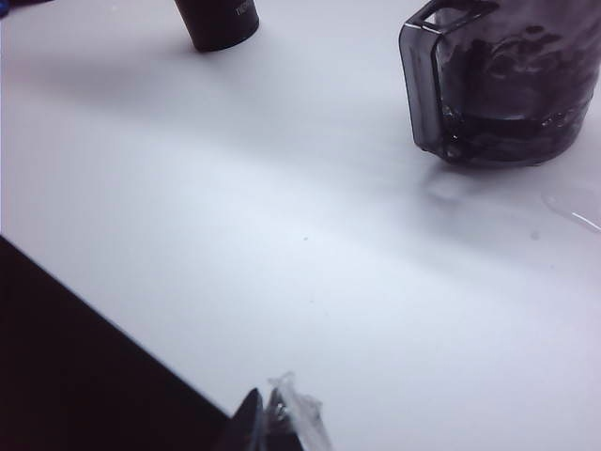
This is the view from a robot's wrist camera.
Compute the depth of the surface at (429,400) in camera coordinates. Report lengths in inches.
That's 6.0 in.
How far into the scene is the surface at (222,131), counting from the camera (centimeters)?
The depth is 29.2 cm.
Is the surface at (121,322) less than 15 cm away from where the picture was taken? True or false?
False
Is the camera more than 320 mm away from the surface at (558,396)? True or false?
False
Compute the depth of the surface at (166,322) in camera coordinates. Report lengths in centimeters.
19.8 cm or so.
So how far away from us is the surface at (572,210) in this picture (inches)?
About 7.5 in from the camera.
